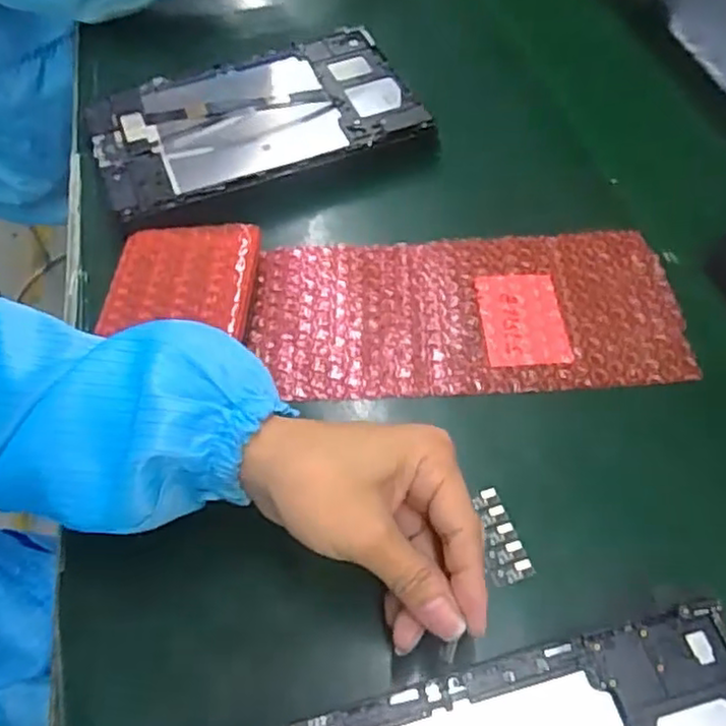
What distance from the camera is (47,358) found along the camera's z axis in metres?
0.308

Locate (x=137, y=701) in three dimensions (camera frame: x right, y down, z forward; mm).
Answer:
(-100, 151, 304)

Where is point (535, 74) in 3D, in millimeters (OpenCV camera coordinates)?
(216, -361, 854)

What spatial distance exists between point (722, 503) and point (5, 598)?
0.401 metres

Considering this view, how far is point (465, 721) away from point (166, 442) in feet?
0.546

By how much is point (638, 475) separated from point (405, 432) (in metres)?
0.172

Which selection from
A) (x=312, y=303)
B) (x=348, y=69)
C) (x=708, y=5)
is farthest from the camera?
(x=708, y=5)

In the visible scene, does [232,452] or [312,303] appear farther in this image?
[312,303]

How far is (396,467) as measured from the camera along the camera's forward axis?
282 millimetres

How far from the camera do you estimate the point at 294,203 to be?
494 millimetres

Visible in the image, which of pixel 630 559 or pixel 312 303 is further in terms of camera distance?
pixel 312 303

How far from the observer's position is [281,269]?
0.448m

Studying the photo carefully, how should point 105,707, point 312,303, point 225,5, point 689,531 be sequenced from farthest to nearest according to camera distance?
1. point 225,5
2. point 312,303
3. point 689,531
4. point 105,707

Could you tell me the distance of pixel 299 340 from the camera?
0.418m

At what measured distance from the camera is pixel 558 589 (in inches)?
14.85

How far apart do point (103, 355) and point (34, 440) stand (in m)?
0.048

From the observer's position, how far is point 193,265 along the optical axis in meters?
0.431

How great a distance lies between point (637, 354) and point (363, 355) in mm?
161

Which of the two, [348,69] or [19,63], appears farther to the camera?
[19,63]

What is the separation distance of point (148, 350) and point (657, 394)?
0.276 metres

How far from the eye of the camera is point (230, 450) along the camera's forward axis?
0.281 m

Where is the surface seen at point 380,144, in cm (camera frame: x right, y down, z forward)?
(1.3, -15.6, 48.9)

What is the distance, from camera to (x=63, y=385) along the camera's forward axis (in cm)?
29.5
